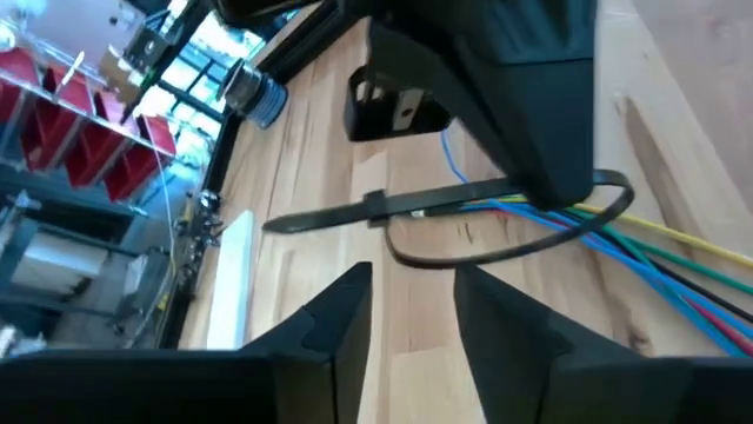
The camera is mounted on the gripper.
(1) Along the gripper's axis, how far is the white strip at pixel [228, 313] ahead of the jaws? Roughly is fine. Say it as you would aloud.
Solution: two hundred fourteen millimetres
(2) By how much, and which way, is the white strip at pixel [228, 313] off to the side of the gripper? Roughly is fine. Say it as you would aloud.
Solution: one hundred fifty-six millimetres to the left
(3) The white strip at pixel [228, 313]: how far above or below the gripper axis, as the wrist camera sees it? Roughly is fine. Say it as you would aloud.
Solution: one hundred fifty-seven millimetres down
